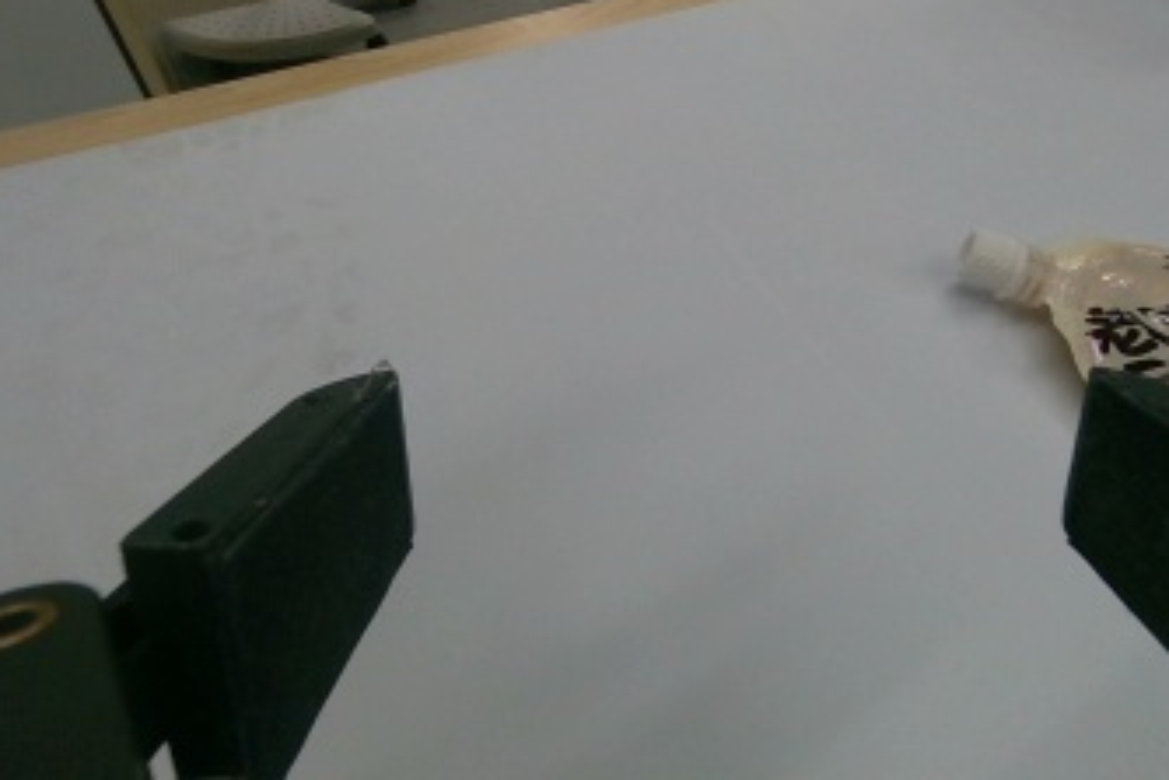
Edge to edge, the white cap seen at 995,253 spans 22 millimetres.
